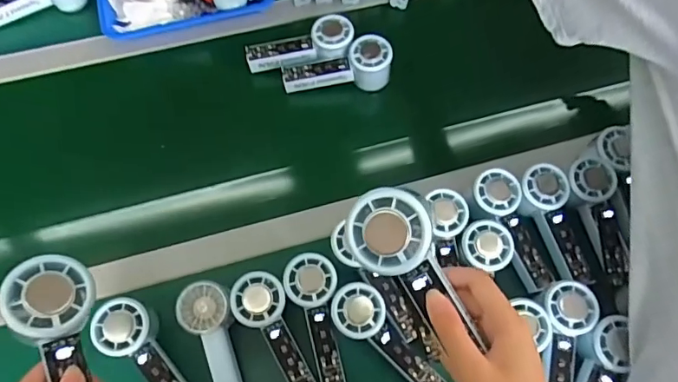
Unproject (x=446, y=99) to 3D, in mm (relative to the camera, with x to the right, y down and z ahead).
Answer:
(194, -165, 889)

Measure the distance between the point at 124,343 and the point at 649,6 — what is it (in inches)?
22.22

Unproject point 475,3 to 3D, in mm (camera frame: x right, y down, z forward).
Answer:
(223, -307, 804)

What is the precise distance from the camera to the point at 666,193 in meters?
0.437

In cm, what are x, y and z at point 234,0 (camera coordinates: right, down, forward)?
(-15.3, -27.8, 71.9)

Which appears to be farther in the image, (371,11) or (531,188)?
(371,11)

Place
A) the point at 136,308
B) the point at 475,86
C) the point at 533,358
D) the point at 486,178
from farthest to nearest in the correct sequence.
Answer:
the point at 475,86, the point at 486,178, the point at 136,308, the point at 533,358

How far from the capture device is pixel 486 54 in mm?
839

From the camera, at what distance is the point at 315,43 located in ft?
2.216

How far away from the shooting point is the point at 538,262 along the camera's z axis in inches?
22.51

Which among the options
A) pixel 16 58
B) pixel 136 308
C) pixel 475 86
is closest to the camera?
pixel 136 308

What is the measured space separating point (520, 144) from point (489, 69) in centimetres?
14.4

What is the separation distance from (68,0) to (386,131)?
541mm

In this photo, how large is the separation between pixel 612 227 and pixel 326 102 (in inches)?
15.99

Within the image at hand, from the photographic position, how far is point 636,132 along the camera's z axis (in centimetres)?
45.8

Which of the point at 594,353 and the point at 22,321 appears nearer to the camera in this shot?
the point at 22,321

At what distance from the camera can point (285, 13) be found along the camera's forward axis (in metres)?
0.747

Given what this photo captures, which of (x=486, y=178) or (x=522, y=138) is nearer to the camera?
(x=486, y=178)

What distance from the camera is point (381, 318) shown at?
528 millimetres

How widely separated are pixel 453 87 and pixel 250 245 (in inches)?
19.01

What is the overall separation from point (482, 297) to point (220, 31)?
22.55 inches

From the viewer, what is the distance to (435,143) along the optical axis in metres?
0.913

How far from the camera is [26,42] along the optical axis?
2.437ft
